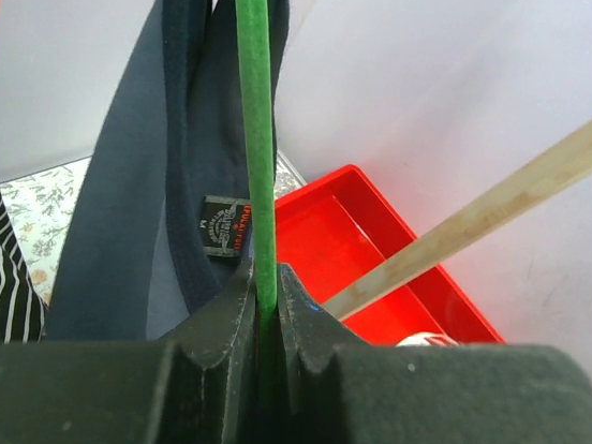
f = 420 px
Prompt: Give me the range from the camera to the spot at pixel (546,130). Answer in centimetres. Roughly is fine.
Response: 57 centimetres

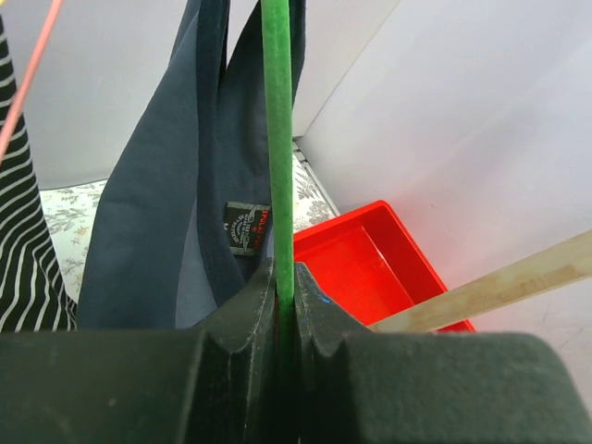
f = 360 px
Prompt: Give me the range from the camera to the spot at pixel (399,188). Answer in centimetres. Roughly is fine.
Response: 70 centimetres

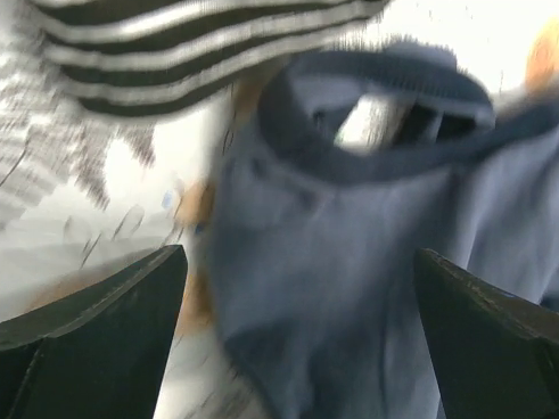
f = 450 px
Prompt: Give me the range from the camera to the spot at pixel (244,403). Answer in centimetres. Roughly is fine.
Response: 21 centimetres

